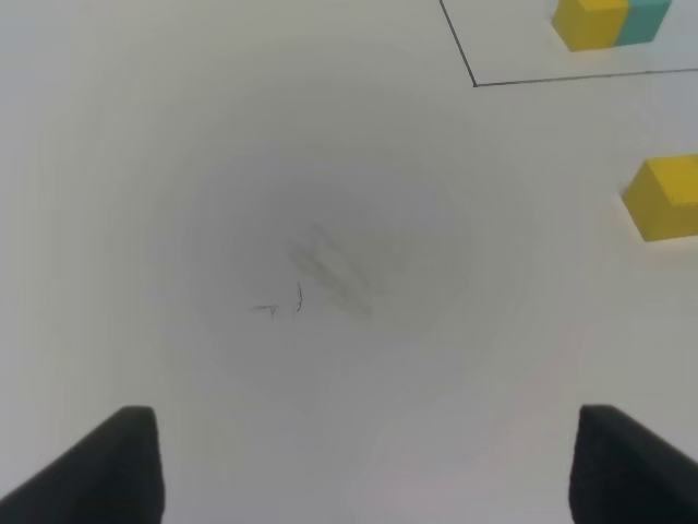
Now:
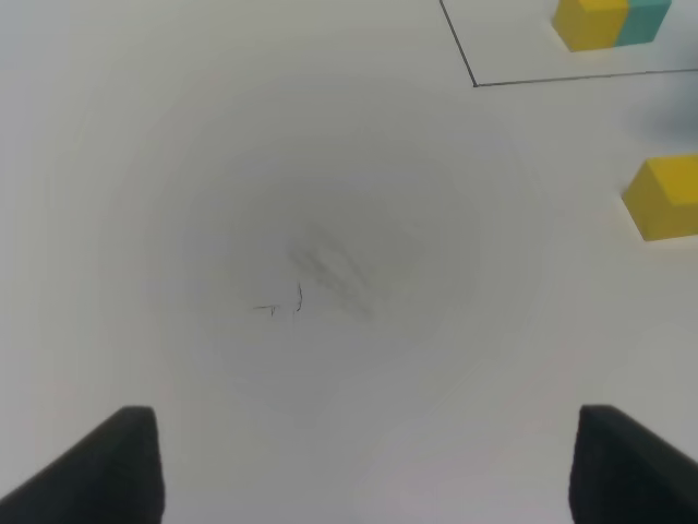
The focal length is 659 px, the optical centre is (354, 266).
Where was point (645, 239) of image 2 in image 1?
[645, 240]
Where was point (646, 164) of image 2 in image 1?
[645, 164]
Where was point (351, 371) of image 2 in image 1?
[350, 371]
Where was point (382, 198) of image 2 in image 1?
[381, 198]
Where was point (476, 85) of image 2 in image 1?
[476, 85]
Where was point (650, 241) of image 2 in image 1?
[650, 242]
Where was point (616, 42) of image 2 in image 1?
[616, 41]
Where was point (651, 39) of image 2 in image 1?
[651, 39]
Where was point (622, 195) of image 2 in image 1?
[621, 196]
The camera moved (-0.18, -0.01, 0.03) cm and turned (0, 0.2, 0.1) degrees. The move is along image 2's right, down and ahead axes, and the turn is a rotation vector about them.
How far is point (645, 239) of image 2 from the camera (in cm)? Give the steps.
In image 1: (645, 240)
Lens distortion: small
Without the rotation = (645, 240) rotated by (0, -0.2, -0.1) degrees = (642, 240)
Shift in x = 642 − 645 = -3 px, too small to triangulate
Depth by eye ≈ 44.2 cm
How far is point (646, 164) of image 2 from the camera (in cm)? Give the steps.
In image 1: (645, 164)
Lens distortion: small
Without the rotation = (645, 164) rotated by (0, -0.2, -0.1) degrees = (642, 164)
Shift in x = 642 − 646 = -4 px, too small to triangulate
Depth by eye ≈ 43.2 cm
